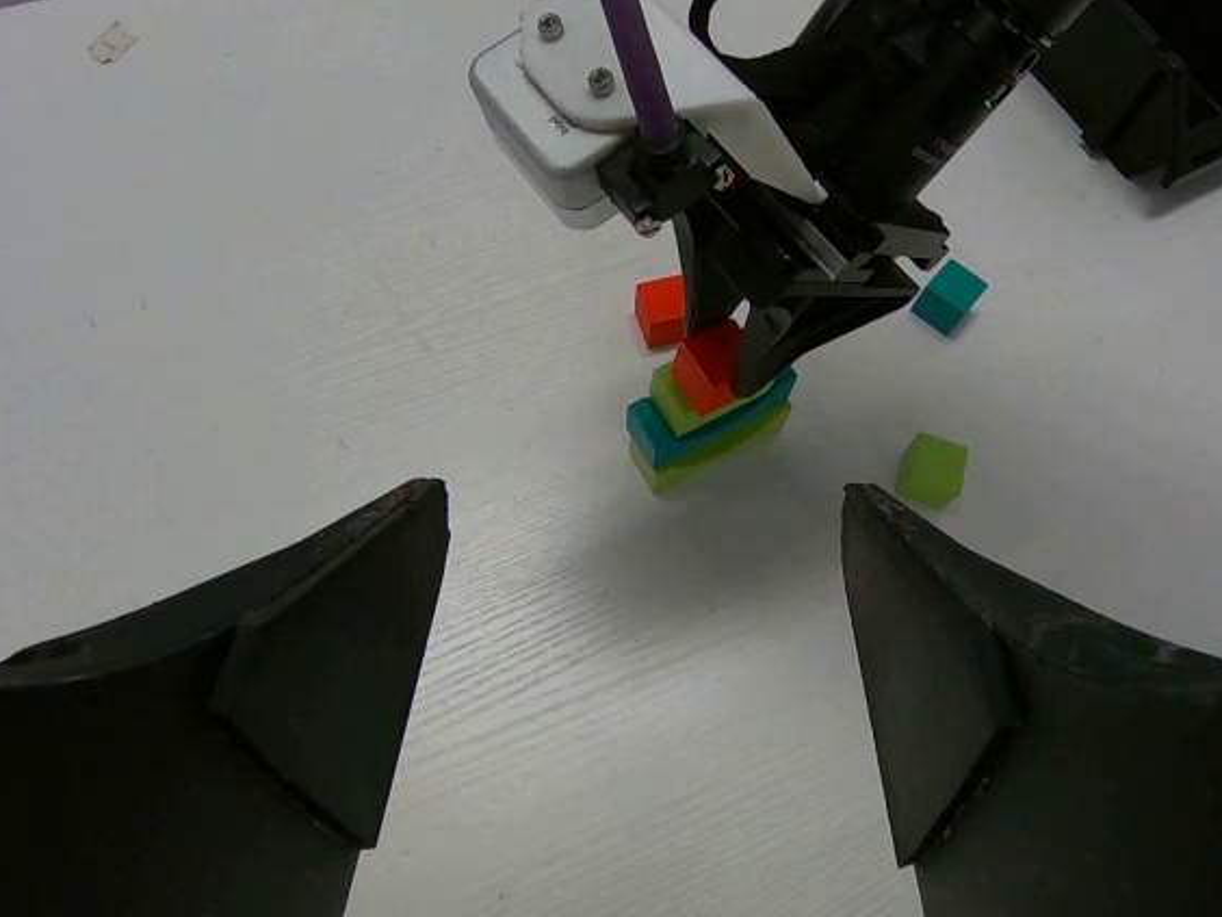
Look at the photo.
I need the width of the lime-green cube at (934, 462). about 2.9 cm
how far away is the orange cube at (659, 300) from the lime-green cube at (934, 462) about 15.5 cm
